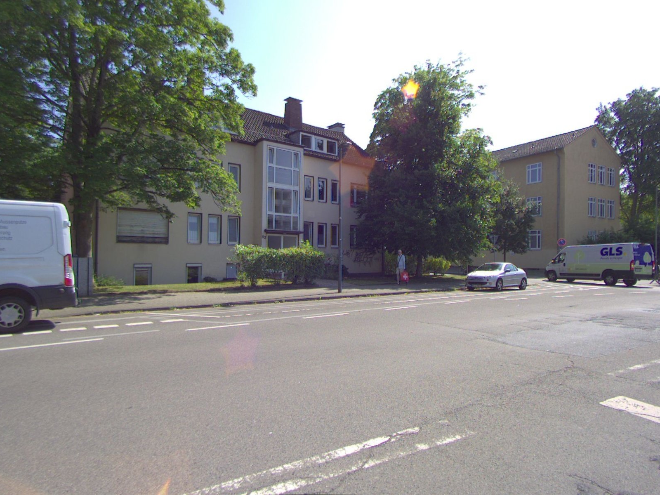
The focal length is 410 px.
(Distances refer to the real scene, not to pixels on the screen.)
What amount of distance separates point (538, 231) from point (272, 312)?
42.9m

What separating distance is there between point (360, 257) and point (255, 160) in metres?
10.3

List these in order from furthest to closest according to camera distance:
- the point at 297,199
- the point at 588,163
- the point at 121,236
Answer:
the point at 588,163 → the point at 297,199 → the point at 121,236

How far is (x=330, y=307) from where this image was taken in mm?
11422

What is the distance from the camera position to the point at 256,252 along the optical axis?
637 inches

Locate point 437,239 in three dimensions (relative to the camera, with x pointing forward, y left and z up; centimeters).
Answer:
(2510, -654, 49)

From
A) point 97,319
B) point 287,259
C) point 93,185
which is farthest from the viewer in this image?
point 287,259

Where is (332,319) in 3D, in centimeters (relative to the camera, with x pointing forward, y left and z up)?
(934, -4, -158)

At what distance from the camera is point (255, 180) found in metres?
22.9

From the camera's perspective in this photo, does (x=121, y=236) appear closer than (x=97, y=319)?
No

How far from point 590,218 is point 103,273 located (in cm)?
4860

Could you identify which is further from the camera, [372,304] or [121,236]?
[121,236]

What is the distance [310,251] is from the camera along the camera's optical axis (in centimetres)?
1811

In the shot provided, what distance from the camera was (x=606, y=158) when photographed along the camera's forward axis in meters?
48.3

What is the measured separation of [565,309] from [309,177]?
17505 mm

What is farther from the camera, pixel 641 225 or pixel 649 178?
pixel 649 178

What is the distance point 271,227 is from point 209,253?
142 inches

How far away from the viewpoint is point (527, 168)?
153 ft

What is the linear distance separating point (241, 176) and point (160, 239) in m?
5.67

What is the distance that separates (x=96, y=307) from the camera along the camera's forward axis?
10152 mm

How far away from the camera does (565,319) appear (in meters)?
9.99

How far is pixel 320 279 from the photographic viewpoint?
20.7 metres

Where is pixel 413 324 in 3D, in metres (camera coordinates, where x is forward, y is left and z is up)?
(8.66, -1.76, -1.56)
